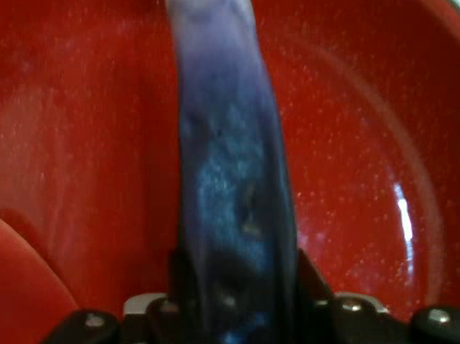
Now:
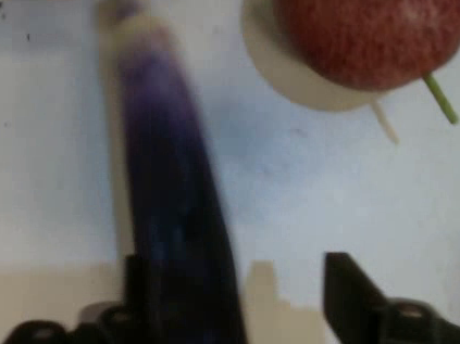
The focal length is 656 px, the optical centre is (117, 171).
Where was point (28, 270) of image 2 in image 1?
out of view
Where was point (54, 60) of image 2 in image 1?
out of view
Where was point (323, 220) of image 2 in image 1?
out of view
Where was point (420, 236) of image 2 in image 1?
out of view
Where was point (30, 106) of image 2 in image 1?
out of view
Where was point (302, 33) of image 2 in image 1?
out of view
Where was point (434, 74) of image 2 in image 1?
out of view
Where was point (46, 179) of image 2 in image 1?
out of view
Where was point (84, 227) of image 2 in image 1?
out of view
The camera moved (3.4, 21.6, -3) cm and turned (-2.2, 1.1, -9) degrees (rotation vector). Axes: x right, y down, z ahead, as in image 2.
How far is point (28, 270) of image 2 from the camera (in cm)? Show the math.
Match in image 1: out of view, so can't triangulate
Depth ≈ 25.5 cm
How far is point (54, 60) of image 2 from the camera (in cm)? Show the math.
Match in image 1: out of view, so can't triangulate
Depth ≈ 26.3 cm
